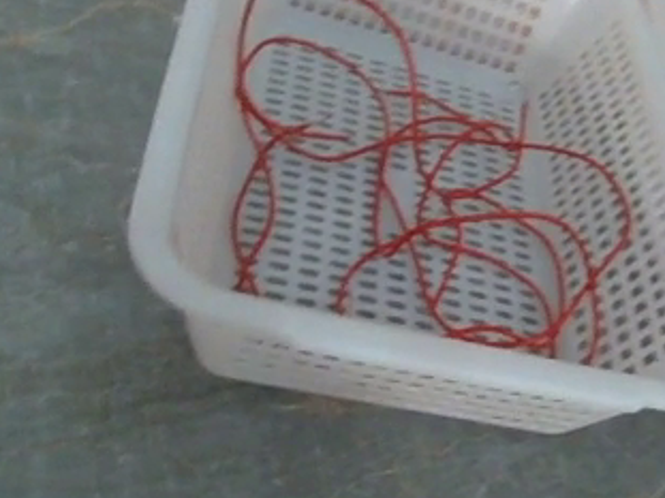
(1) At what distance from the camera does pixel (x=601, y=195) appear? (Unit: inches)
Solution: ~18.6 in.
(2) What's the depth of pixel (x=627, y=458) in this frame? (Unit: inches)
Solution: ~16.9 in.
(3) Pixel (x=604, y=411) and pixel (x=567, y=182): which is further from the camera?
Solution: Pixel (x=567, y=182).
